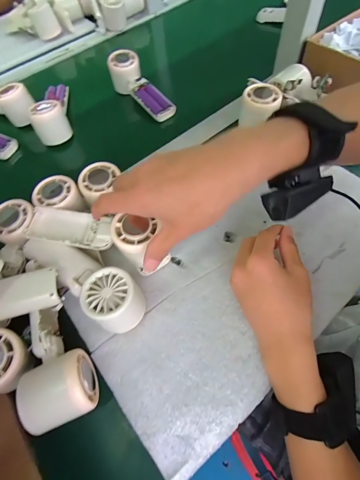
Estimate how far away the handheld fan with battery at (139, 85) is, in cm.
50.5
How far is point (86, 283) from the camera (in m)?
0.273
